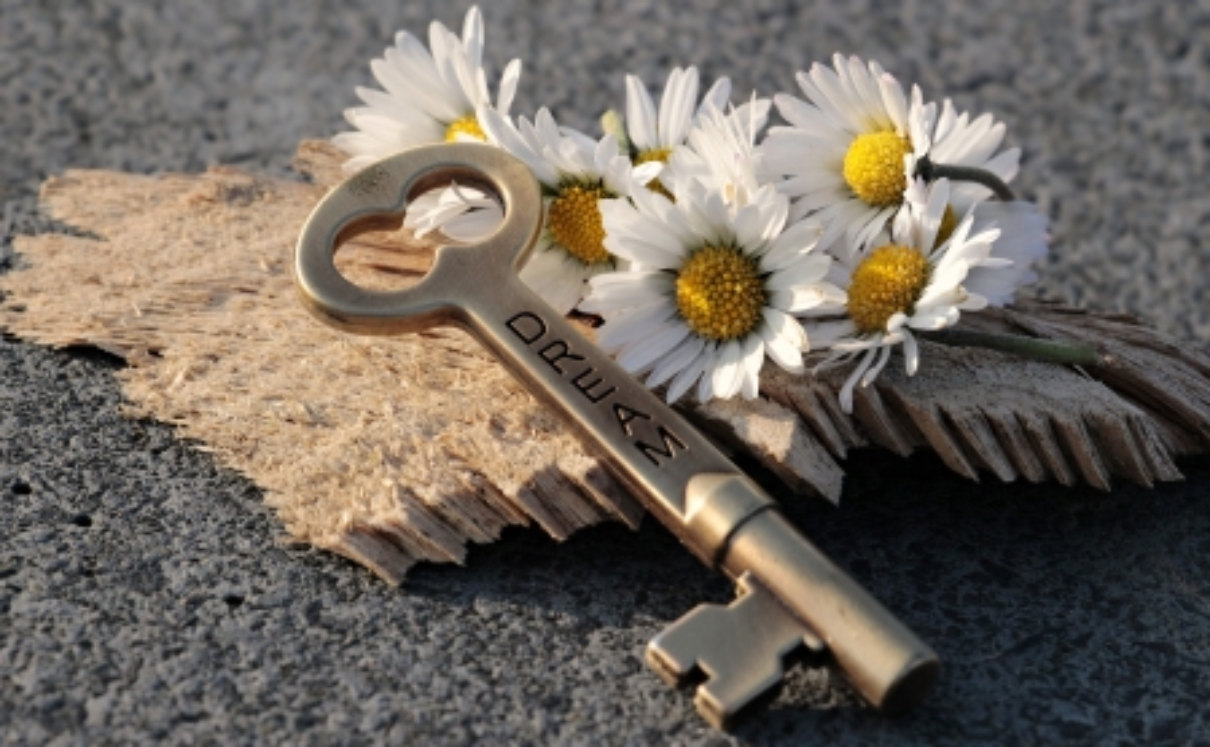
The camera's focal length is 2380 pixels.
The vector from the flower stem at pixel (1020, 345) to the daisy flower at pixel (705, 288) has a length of 29 mm.
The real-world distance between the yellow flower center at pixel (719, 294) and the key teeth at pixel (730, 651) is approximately 34 mm.
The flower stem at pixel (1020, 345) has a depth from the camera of 210 mm.
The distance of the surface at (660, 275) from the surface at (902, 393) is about 24 mm.
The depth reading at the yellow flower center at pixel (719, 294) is 206 mm.
